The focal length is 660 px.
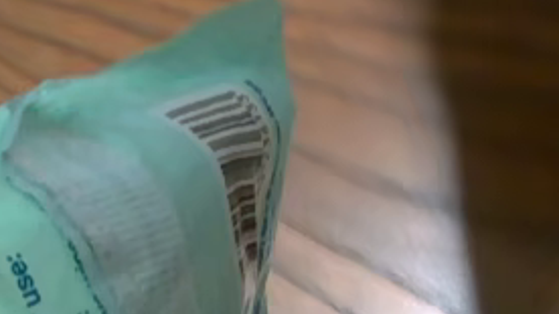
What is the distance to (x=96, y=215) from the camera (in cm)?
6.3

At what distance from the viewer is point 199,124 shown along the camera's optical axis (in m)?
0.078

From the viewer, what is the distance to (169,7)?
0.167 meters

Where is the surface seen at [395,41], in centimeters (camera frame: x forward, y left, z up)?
(13.4, -2.1, 2.2)

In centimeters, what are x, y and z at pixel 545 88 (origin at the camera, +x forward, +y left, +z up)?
(12.0, -4.3, 1.1)

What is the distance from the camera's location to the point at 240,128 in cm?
8.3

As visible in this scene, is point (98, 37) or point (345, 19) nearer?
point (345, 19)

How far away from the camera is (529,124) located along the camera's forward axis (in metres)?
0.123

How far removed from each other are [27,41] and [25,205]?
0.539 ft

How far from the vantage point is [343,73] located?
0.142 m

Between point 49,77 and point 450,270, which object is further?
point 49,77

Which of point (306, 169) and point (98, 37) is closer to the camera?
point (306, 169)

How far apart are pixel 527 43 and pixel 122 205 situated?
8.2 cm

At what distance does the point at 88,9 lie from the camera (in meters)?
0.186

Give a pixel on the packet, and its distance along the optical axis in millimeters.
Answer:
(84,286), 61 millimeters

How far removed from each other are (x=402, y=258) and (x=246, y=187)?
6.9cm

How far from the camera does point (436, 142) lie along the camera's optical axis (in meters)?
0.133
